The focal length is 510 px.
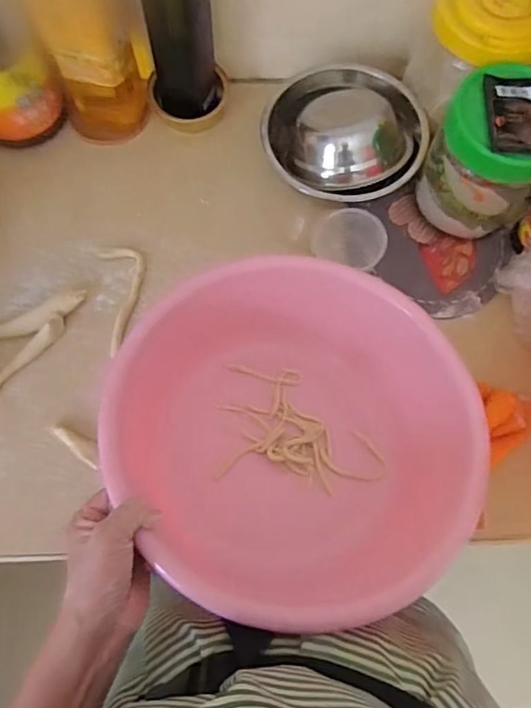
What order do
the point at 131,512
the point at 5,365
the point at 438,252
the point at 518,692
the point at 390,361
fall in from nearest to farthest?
1. the point at 131,512
2. the point at 390,361
3. the point at 5,365
4. the point at 438,252
5. the point at 518,692

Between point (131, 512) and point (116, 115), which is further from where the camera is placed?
point (116, 115)

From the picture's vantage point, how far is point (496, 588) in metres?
1.177

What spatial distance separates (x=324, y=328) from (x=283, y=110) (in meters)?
0.266

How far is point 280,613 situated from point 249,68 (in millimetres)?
633

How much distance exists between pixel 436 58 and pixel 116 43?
349 mm

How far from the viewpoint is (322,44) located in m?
0.669

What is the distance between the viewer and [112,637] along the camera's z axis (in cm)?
33.2

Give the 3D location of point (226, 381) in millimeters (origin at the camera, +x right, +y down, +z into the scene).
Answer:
(-39, 29, 511)

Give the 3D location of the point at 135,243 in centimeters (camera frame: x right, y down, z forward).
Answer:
(-15.7, -13.3, 62.1)

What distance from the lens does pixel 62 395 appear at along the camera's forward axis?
0.566 metres

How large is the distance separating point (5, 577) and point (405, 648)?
47.09 inches

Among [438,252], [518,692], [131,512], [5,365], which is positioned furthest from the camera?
[518,692]

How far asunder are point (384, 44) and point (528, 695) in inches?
51.79

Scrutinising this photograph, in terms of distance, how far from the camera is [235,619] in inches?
13.68

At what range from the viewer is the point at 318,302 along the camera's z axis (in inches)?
19.53

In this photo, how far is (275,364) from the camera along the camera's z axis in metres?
0.532

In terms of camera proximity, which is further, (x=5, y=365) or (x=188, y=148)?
(x=188, y=148)

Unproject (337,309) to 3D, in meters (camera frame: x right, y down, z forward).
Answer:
(0.070, -0.043, 0.495)

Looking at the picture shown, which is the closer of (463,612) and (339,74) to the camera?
(339,74)

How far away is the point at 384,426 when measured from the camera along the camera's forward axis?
507 millimetres

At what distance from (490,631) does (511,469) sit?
0.834 metres

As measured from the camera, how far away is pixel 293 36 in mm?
645
